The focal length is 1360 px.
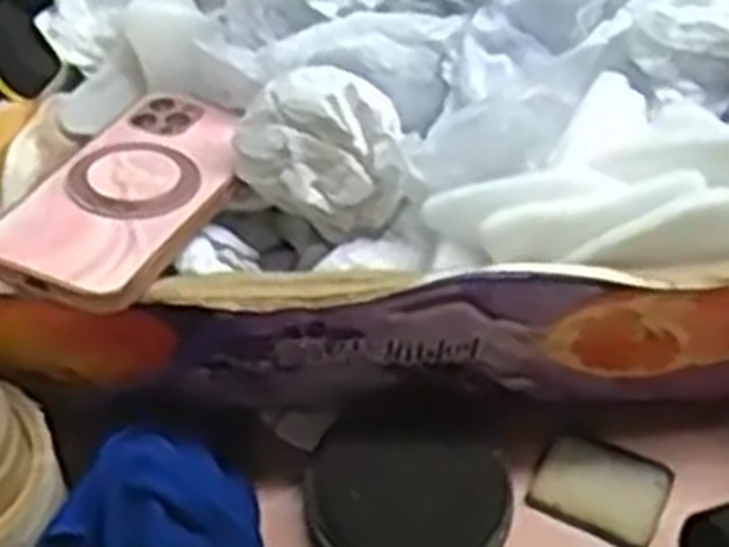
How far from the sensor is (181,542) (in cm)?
59.9

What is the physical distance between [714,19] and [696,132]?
2.73 inches

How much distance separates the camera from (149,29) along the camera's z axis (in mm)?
631

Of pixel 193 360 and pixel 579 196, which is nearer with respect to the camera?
pixel 579 196

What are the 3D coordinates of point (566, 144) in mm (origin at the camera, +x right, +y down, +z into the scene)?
(82, -53, 567)

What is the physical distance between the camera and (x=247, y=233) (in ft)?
2.140

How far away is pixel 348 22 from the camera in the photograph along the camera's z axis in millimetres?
602

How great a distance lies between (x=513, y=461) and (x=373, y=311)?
0.130m

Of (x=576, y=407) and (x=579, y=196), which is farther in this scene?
(x=576, y=407)

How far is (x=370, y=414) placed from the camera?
0.658m

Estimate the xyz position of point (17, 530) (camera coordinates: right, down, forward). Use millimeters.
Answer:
(-148, 110, 575)

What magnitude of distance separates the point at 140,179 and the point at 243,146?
0.155 feet

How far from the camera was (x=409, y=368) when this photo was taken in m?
0.641

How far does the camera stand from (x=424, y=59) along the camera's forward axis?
2.005 feet

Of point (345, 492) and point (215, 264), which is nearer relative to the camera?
point (215, 264)

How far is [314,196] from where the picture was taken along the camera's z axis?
1.931 feet

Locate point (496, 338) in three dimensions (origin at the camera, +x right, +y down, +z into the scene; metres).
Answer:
(0.058, 0.029, 0.619)

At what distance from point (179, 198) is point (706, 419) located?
0.928 ft

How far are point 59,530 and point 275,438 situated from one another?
0.432ft

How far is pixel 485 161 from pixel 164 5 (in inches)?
6.90

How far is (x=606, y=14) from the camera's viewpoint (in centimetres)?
60.3
